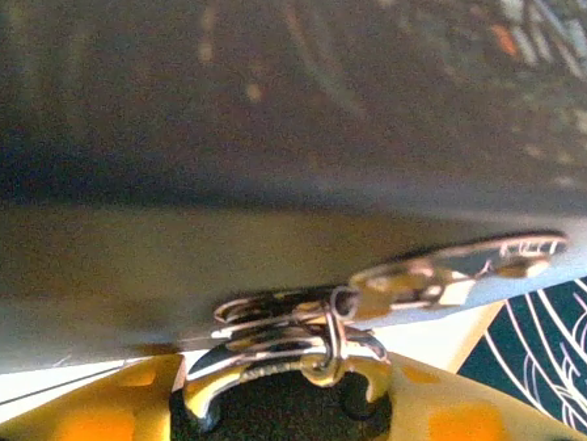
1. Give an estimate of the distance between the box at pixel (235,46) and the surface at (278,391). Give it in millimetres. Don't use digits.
Fifty-one millimetres
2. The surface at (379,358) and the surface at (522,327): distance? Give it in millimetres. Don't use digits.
Six hundred twenty-nine millimetres
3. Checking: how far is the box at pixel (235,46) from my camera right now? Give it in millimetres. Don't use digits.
Forty-nine millimetres
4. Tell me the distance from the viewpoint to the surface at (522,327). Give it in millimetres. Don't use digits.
Six hundred forty-one millimetres
